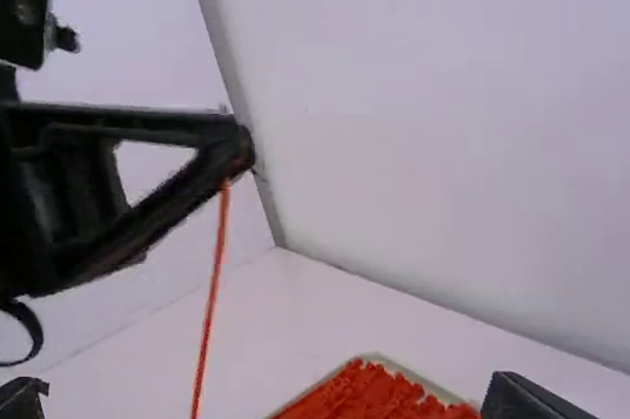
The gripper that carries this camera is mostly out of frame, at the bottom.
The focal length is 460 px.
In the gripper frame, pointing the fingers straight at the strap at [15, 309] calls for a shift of 8.8 centimetres to the left and 2.2 centimetres down.
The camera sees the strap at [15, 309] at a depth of 16.1 centimetres.
